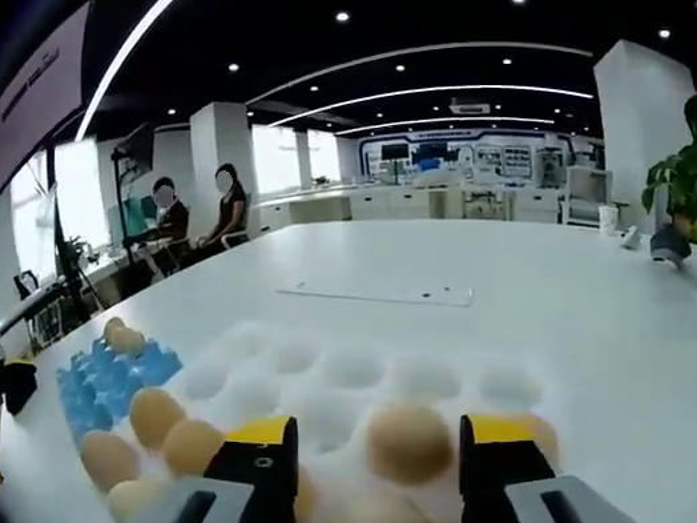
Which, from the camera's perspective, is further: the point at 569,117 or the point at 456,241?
the point at 569,117

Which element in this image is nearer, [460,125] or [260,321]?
[260,321]

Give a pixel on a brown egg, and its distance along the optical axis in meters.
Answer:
(410, 439), 0.106 meters

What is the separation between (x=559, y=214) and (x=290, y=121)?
18.702ft

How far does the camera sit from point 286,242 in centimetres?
82.9

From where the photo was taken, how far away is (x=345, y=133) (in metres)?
6.393

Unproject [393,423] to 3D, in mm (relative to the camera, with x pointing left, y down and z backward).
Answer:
(-19, 75, -113)

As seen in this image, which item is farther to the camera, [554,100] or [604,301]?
[554,100]

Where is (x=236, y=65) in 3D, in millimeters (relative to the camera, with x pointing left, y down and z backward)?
(1449, -2441, -2663)

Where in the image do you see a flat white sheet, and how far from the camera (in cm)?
(374, 294), 38.8 cm

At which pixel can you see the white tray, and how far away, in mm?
(347, 365), 196 mm

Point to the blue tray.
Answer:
[105,381]

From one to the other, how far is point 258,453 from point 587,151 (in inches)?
289.29

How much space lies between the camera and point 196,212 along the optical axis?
170.60 inches

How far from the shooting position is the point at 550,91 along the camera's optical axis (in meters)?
3.424

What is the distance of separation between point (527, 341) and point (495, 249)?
0.339 m

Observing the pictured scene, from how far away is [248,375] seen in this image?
194mm

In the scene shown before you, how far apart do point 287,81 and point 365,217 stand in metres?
2.976

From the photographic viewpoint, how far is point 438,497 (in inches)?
3.34

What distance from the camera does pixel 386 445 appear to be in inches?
4.27

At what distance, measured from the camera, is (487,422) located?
8.4 cm
